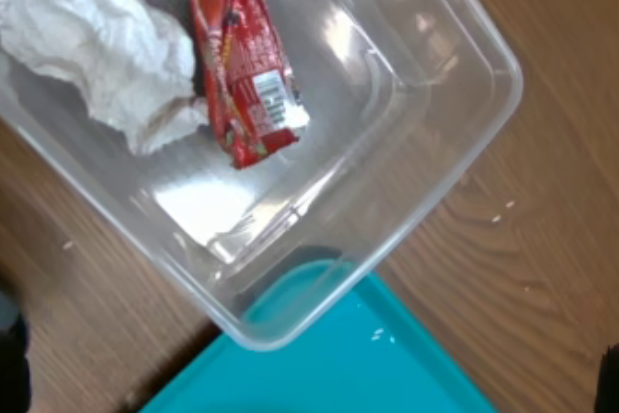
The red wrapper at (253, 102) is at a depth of 33.0 centimetres.
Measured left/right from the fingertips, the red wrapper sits 3.4 centimetres to the left.
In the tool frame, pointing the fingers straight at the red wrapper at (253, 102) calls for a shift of 3.4 centimetres to the left and 4.8 centimetres down.
